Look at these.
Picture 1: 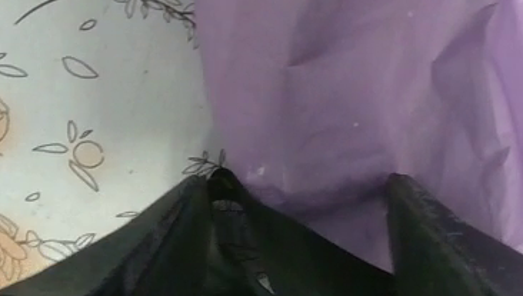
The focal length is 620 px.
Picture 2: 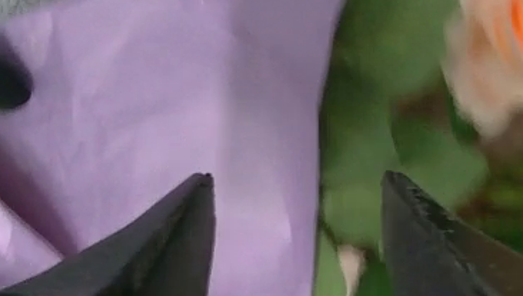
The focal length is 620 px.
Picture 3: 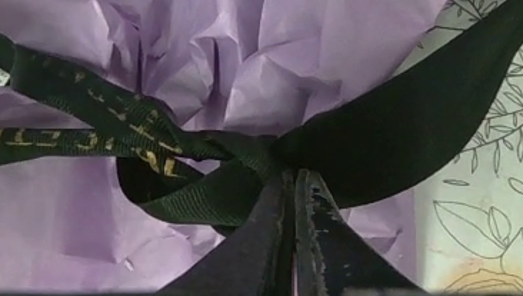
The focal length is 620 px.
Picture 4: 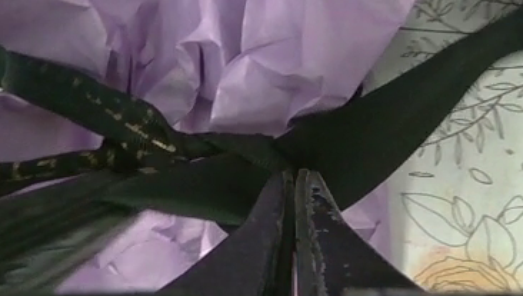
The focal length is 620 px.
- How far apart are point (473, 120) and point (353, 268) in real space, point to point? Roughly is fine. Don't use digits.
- twelve centimetres
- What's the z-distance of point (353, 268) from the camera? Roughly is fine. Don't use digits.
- nine centimetres
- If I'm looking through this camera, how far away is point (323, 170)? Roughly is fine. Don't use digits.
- seventeen centimetres
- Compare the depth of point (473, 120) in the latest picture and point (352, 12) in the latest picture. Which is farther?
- point (473, 120) in the latest picture
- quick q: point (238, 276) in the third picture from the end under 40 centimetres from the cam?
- yes
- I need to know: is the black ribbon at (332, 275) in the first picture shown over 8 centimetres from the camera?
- yes
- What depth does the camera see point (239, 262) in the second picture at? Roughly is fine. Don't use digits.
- nineteen centimetres
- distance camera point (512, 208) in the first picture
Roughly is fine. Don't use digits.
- fifteen centimetres
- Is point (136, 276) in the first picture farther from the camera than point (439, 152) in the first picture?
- no
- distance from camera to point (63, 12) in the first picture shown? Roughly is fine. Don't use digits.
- fifteen centimetres
